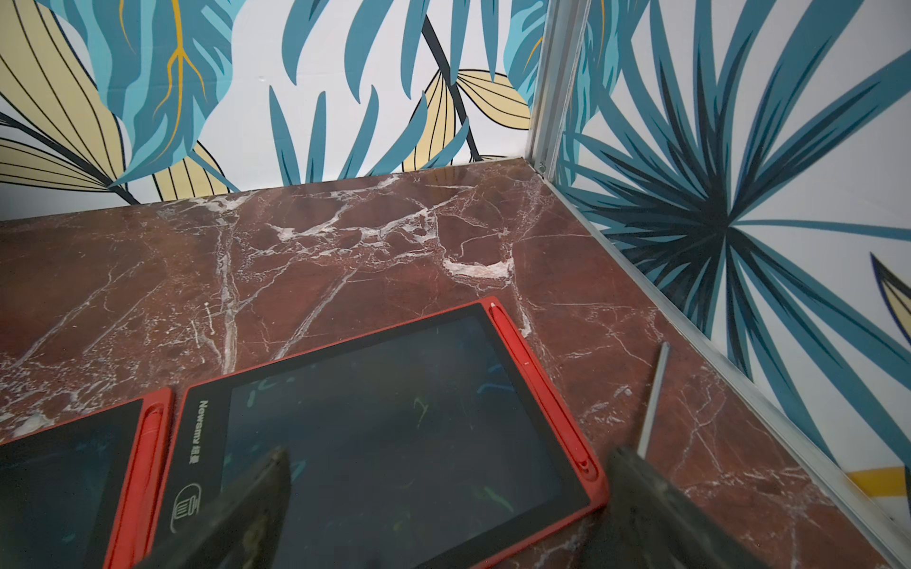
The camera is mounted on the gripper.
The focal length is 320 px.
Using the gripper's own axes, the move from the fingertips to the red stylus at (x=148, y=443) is 6.9 inches left, 2.9 inches down and 2.5 inches forward.
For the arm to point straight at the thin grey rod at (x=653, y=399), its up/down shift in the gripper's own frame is 2.5 inches down.
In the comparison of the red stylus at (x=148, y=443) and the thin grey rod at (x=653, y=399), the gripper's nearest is the thin grey rod.
